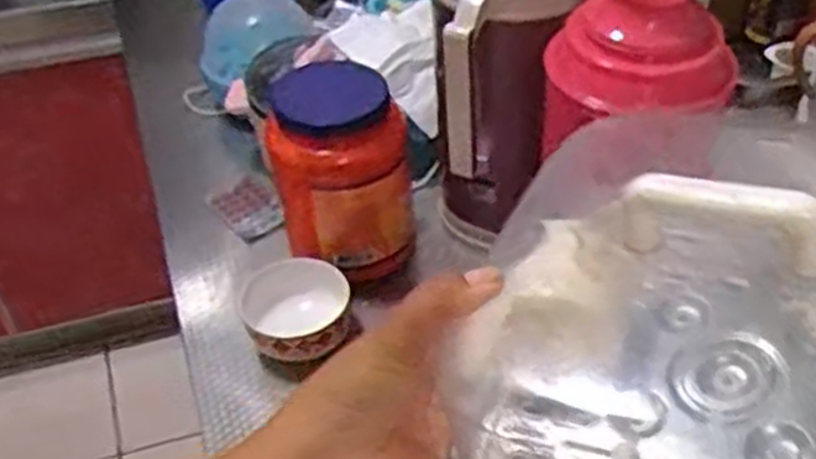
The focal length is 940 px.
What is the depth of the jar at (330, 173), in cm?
98.3
